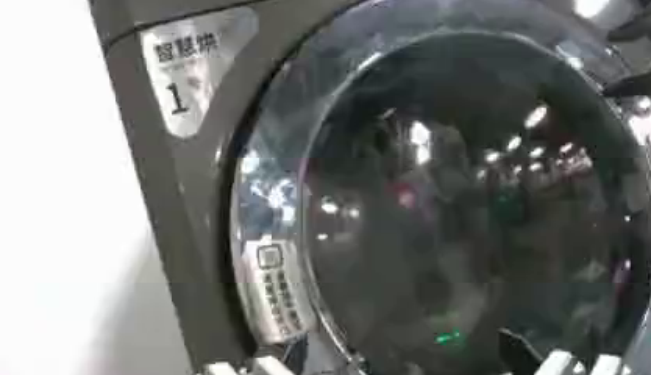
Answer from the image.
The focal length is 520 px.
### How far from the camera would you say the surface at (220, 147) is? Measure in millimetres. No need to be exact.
572 mm

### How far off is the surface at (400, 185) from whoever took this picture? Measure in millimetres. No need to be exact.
615 mm

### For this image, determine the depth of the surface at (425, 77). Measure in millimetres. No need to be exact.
610 mm

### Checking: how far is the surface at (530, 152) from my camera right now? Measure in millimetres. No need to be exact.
638 mm

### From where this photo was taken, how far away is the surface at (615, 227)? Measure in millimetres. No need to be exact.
619 mm

